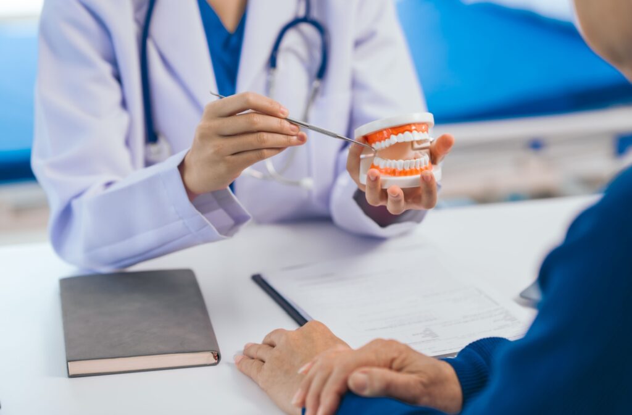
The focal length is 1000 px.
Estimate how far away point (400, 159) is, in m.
0.965
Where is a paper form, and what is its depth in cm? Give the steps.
Position in the image: (400, 301)
Edge pixels: (266, 280), (526, 319)
Apparent span = sqrt((526 - 266)^2 + (319 - 280)^2) = 263 px
Real span: about 25.5 cm
Depth = focal length * real span / apparent span = 1000 * 25.5 / 263 = 97.0 cm
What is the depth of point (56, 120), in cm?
108.6
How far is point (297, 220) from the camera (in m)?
1.250
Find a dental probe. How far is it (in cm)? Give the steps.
Position in the image: (315, 129)
Edge pixels: (209, 91), (376, 150)
Apparent span = sqrt((376 - 209)^2 + (150 - 91)^2) = 177 px
Real span: about 16.2 cm
Depth = focal length * real span / apparent span = 1000 * 16.2 / 177 = 91.5 cm
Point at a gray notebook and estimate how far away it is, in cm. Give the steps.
Position in the image: (135, 322)
Edge pixels: (64, 321), (211, 325)
Apparent span = sqrt((211 - 64)^2 + (325 - 321)^2) = 147 px
Real span: about 13.4 cm
Depth = focal length * real span / apparent span = 1000 * 13.4 / 147 = 91.2 cm
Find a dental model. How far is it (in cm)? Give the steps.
Position in the image: (398, 149)
Edge pixels: (360, 172), (433, 125)
Apparent span = sqrt((433 - 360)^2 + (172 - 125)^2) = 87 px
Real span: about 8.2 cm
Depth = focal length * real span / apparent span = 1000 * 8.2 / 87 = 94.3 cm
